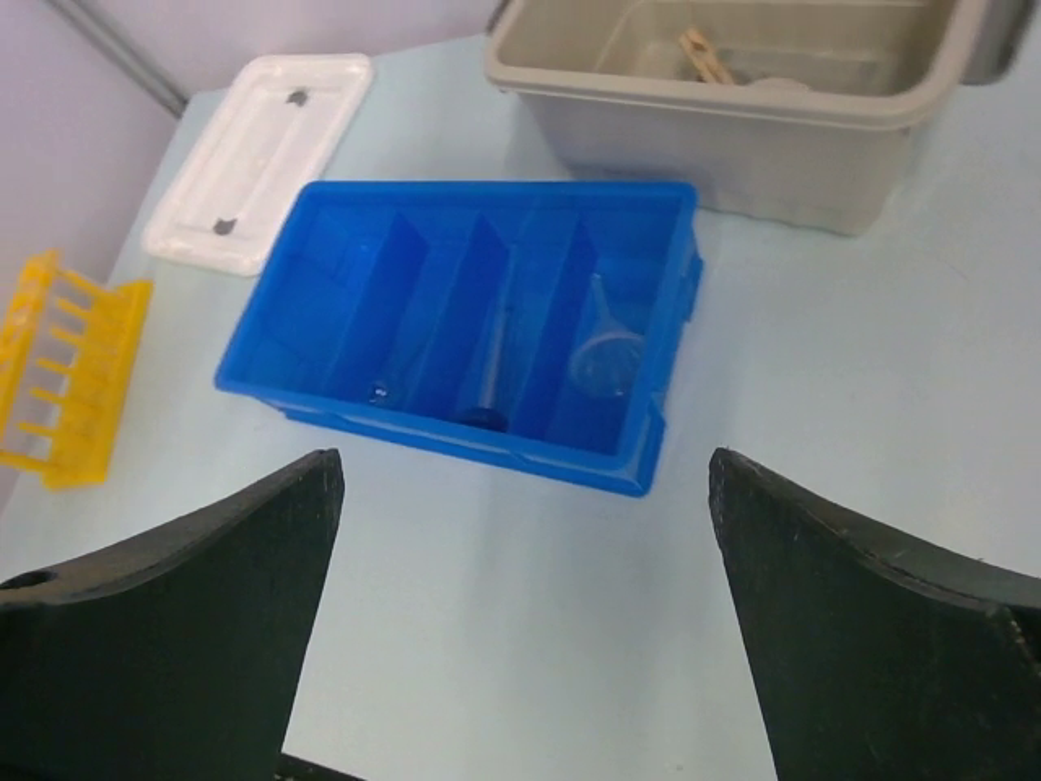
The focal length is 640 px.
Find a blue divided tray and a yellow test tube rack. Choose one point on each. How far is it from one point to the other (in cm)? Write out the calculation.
Blue divided tray: at (366, 332), depth ≈ 51.9 cm
Yellow test tube rack: at (82, 430), depth ≈ 64.1 cm
Difference across the image ≈ 33.4 cm
Depth difference = 64.1 − 51.9 = 12.2 cm
Total distance = √(difference across the image² + depth difference²) = √(33.4² + 12.2²) = 35.6 cm
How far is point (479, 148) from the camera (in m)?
0.608
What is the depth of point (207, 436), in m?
0.597
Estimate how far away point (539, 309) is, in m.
0.505
